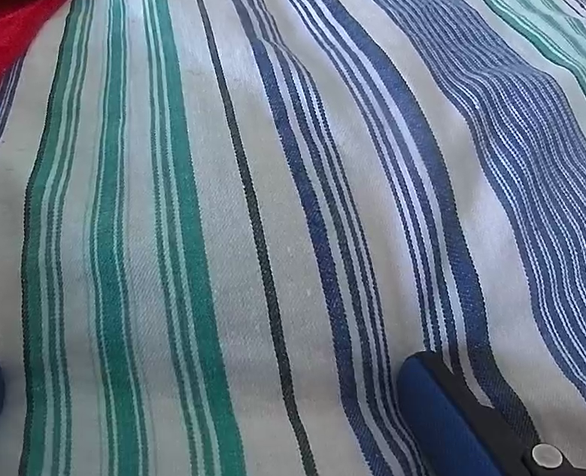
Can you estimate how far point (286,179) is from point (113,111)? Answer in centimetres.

I'd say 6.0 centimetres.

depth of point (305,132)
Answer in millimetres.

It's about 126 millimetres away.

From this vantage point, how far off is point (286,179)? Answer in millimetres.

Roughly 115 millimetres.

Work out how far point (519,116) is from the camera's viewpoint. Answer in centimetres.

I'd estimate 13.8 centimetres.

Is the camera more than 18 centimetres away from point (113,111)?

No.

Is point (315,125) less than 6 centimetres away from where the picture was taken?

No.

